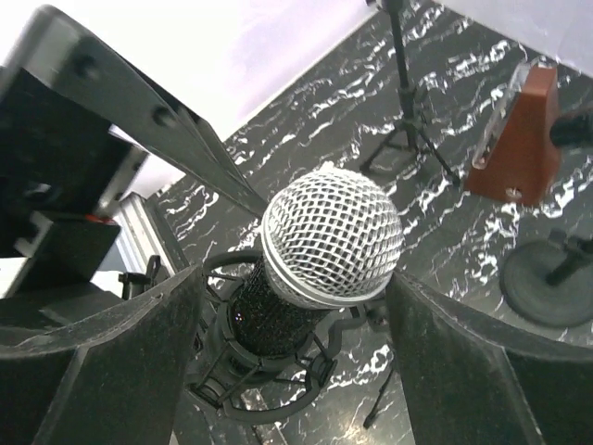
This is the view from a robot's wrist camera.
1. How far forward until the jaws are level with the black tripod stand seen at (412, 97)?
around 35 cm
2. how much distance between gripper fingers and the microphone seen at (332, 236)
around 3 cm
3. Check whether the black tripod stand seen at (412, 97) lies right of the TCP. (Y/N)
Y
